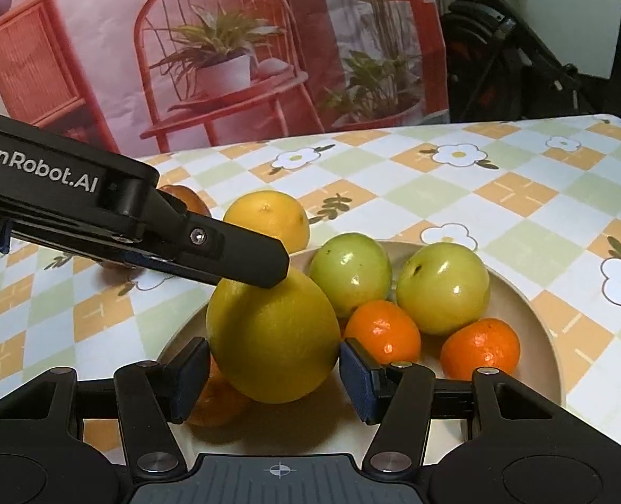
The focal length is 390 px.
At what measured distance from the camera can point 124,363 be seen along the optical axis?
9.25 inches

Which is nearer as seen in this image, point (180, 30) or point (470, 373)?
point (470, 373)

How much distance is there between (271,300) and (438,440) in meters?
0.086

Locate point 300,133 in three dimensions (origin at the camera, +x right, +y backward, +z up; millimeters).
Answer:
(-25, -1059, 327)

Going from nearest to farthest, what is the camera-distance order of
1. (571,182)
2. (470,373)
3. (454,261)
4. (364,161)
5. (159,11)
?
(470,373) → (454,261) → (571,182) → (364,161) → (159,11)

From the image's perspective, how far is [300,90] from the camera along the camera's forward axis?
1.001 meters

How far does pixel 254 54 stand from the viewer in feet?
2.948

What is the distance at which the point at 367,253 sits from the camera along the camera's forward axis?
0.200 m

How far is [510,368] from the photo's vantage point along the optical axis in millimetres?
146

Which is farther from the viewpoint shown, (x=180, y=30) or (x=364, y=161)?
(x=180, y=30)

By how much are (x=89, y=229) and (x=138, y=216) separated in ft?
0.045

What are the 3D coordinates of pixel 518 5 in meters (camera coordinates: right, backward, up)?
(0.779, -1.086, 0.888)

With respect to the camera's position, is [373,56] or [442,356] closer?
[442,356]

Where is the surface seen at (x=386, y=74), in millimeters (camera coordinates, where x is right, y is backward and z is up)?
(236, -1087, 528)

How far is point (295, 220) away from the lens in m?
0.256

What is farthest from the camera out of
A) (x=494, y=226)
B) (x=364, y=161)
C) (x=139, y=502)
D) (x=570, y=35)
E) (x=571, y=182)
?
(x=570, y=35)

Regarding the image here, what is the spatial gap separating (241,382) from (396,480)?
85 mm

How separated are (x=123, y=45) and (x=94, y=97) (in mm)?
138

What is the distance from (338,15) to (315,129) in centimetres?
33.6

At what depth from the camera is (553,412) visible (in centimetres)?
6.7

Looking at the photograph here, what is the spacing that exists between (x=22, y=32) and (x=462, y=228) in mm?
939

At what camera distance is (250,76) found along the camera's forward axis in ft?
3.023

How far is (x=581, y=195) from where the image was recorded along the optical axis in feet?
0.884
